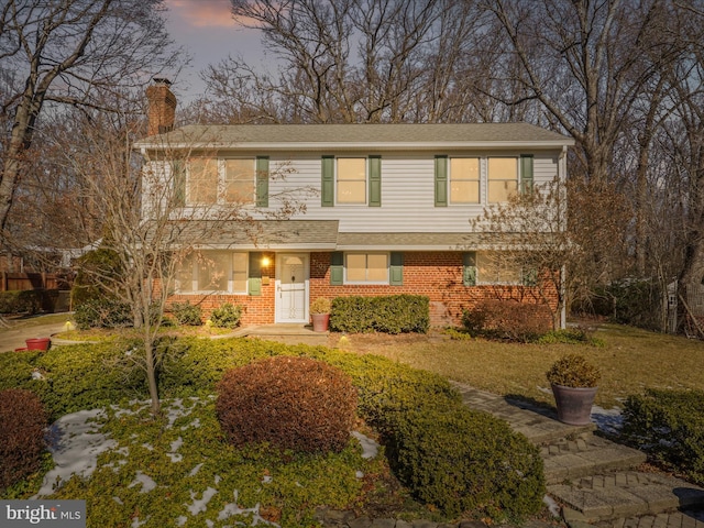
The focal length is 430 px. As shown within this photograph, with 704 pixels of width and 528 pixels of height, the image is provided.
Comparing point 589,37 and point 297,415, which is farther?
point 589,37

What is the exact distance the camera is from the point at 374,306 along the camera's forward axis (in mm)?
12898

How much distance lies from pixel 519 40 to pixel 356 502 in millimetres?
24838

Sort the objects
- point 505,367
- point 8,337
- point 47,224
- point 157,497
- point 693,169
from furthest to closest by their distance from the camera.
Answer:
point 47,224
point 693,169
point 8,337
point 505,367
point 157,497

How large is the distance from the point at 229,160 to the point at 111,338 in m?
7.85

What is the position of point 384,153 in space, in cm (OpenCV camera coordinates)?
(108, -369, 1438)

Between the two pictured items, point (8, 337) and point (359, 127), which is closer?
point (8, 337)

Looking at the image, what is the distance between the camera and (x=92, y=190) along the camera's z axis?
595 cm

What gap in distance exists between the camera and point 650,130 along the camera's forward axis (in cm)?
2133

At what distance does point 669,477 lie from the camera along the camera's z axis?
4.62m

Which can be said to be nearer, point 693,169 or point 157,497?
point 157,497

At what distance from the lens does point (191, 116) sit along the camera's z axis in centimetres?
2383

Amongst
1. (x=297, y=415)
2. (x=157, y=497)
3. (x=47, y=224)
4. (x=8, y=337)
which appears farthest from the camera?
(x=47, y=224)

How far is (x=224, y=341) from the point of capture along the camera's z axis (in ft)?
25.4

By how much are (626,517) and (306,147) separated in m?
12.5

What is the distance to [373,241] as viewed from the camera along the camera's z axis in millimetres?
13609

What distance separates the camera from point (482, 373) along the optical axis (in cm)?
862

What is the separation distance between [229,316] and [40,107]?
1298cm

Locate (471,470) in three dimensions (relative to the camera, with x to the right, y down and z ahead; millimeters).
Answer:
(1071, 1851, 3867)

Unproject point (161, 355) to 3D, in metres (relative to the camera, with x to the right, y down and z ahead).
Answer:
(-2.75, 1.33, 6.22)

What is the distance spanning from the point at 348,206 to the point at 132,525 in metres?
11.7

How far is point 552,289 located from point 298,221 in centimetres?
848

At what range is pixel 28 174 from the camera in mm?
19172
